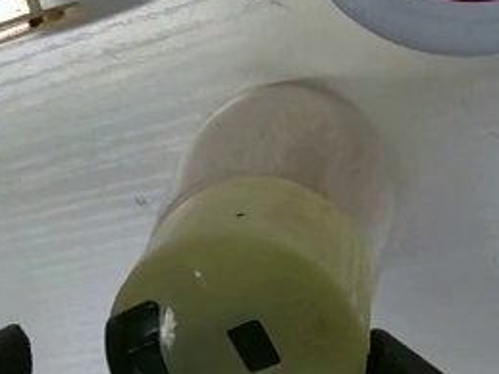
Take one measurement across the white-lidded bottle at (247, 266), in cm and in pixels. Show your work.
Real span ≈ 4.3 cm
Endpoints: (158, 222), (368, 327)
Span in pixels = √((368 − 158)² + (327 − 222)²) = 235 px
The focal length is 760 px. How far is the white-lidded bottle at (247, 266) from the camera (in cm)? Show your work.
Depth = focal length × real span / span in pixels = 760 × 4.3 / 235 = 13.9 cm
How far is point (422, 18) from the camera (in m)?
0.12
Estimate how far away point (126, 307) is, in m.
0.13
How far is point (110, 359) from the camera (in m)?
0.14
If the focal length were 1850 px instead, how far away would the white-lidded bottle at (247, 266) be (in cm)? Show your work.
Depth = focal length × real span / span in pixels = 1850 × 4.3 / 235 = 33.9 cm
